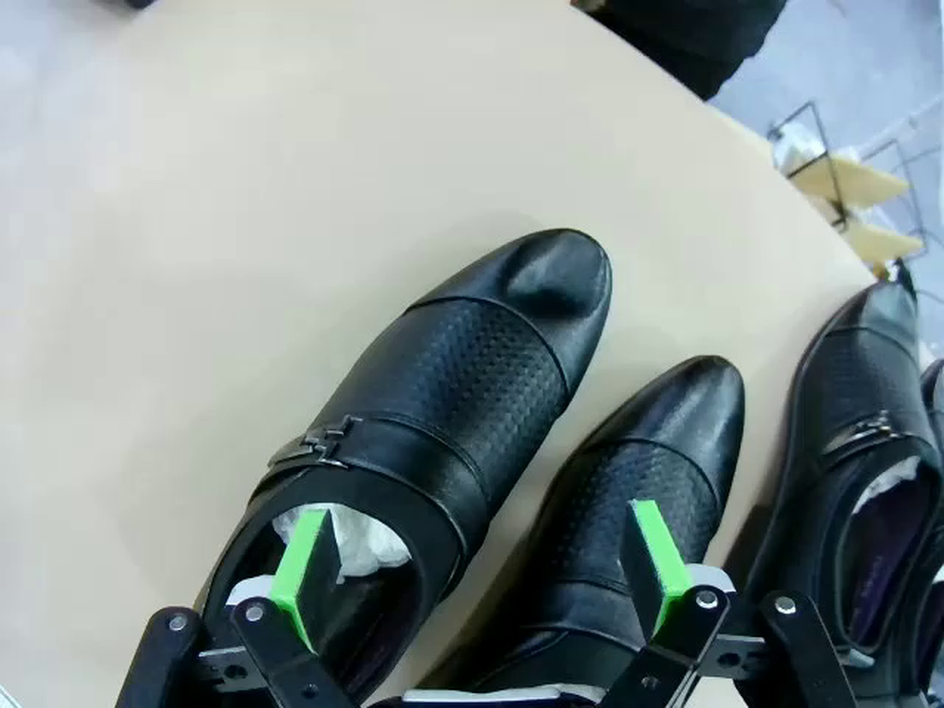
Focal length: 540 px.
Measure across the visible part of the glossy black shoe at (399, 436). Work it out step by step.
Physical size ≈ 8.0 cm
Edge pixels: (333, 396), (503, 501)
Size in the image = sqrt((503 - 333)^2 + (501 - 396)^2) = 200 px
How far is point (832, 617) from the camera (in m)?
0.20
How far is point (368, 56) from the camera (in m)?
0.29
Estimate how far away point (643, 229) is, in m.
0.30
